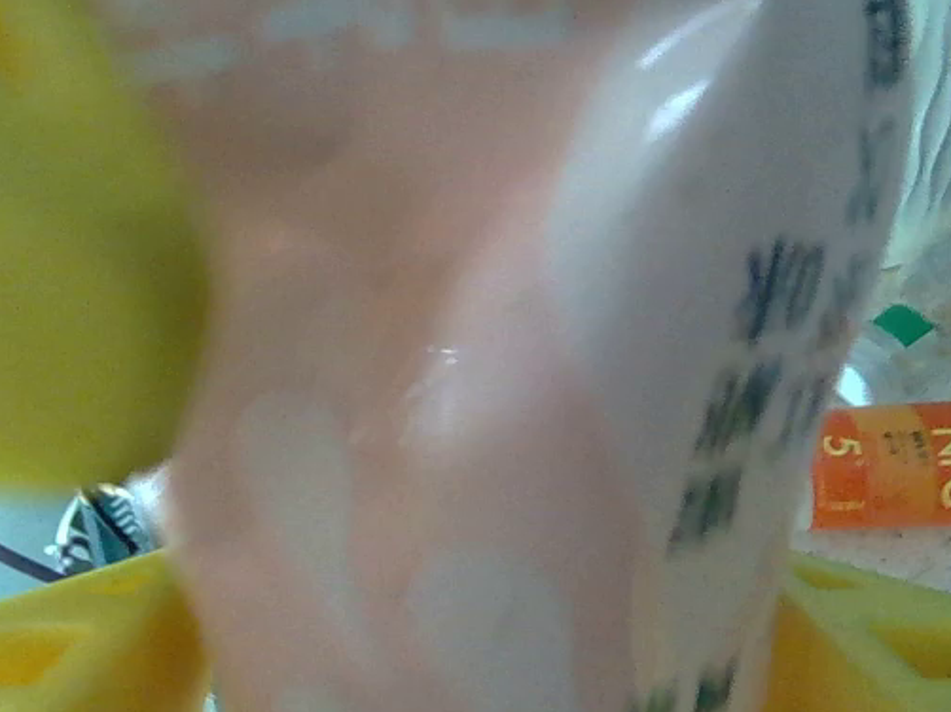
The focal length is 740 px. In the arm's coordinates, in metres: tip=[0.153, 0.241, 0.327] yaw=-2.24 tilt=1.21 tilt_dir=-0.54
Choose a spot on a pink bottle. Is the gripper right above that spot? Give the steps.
Pink bottle: pixel (521, 271)
Where the gripper would land: (466, 582)
Gap right in the picture ≈ 0.020 m
Gap up in the picture ≈ 0.003 m
Picture right, in the arm's axes = (cos(yaw), sin(yaw)) = (cos(-2.24), sin(-2.24)) = (-0.620, -0.784)
Picture up, in the arm's axes = (-sin(yaw), cos(yaw)) = (0.784, -0.620)
Move = gap right × picture right + gap up × picture up = 0.020 × (-0.620, -0.784) + 0.003 × (0.784, -0.620) = (-0.010, -0.018) m
Target = tip + move = (0.153, 0.241) + (-0.010, -0.018) = (0.143, 0.223) m
Distance to move = √((-0.010)² + (-0.018)²) = 0.021 m
Lined up (within 0.02 m)? 0.021 ≥ 0.02, so no
